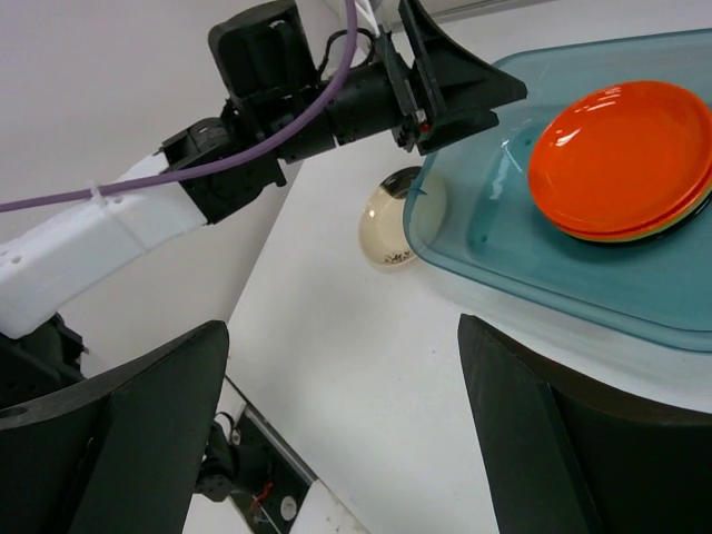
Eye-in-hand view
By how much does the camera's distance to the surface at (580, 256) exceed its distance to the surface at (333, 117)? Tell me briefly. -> About 8.0 centimeters further away.
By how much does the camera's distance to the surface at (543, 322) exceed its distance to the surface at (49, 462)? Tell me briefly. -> About 37.3 centimeters further away.
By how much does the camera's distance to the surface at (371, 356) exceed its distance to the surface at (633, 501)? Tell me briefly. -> About 51.9 centimeters further away.
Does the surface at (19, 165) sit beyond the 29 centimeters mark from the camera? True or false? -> True.
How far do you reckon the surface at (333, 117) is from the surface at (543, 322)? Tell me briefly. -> Roughly 28.2 centimeters.
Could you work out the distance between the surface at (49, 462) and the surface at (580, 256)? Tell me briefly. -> Looks like 45.7 centimeters.
